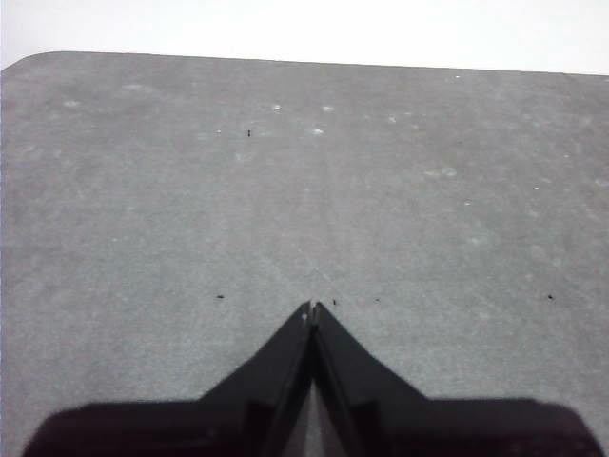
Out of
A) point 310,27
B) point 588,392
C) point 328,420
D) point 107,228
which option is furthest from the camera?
point 310,27

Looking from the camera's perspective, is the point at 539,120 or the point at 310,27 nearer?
the point at 539,120

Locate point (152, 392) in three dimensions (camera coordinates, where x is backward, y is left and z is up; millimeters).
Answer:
(-218, 80, -82)

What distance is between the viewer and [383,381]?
0.085 meters

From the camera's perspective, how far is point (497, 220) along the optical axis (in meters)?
0.364

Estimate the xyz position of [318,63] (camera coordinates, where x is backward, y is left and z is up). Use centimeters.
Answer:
(-69.6, -1.0, 26.7)

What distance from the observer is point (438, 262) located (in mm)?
314

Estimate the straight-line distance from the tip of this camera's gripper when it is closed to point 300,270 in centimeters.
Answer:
16.5

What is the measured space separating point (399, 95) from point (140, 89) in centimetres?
34.3

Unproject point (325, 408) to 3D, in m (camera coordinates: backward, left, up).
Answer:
(-0.100, -0.003, -0.041)

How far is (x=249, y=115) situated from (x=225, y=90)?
0.087 meters

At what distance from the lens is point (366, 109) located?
1.808 feet

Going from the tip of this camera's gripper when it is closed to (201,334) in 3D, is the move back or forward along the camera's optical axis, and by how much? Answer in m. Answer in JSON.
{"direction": "forward", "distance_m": 0.116}

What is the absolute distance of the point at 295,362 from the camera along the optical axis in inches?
3.78

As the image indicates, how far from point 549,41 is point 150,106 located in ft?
2.060

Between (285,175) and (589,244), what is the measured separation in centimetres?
25.8

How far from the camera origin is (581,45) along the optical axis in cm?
71.1

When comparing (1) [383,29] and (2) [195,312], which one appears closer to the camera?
(2) [195,312]

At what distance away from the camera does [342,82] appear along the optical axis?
2.063 feet

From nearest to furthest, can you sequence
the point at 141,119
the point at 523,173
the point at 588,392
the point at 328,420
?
the point at 328,420, the point at 588,392, the point at 523,173, the point at 141,119

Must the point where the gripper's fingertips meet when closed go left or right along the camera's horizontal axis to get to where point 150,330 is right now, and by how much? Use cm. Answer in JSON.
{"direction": "left", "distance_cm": 9.2}

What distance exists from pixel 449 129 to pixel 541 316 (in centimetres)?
29.3

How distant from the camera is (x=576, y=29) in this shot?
0.695 meters

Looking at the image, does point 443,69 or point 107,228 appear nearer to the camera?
point 107,228

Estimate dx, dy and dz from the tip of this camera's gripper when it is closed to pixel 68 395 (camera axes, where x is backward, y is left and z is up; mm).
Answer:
(-81, 120, -55)

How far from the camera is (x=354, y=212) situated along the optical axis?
1.180 feet

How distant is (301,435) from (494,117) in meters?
0.539
